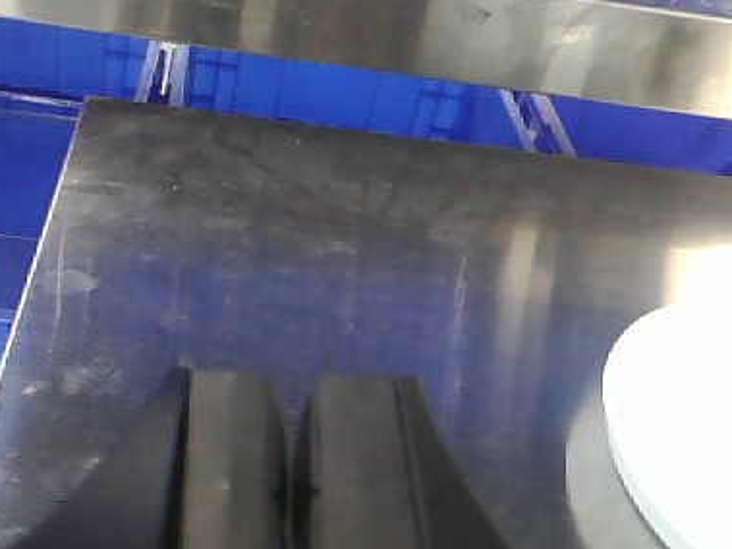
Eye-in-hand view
What distance separates the point at <194, 186> from the camera? -> approx. 19.3 in
I need to know if the point at <253, 145> is closer than 8.9 in to the camera. Answer yes or no. -> no
Could you tell me how far apart the point at <253, 145> and the point at <449, 362> really are? -> approx. 7.3 in
What's nearer the camera in this picture, the point at <47, 488> or the point at <89, 47>? -> the point at <47, 488>
How far away from the viewer does the point at <584, 182> sit? -> approx. 22.9 in
What's the camera depth reading for the point at <449, 362>? -> approx. 16.8 in
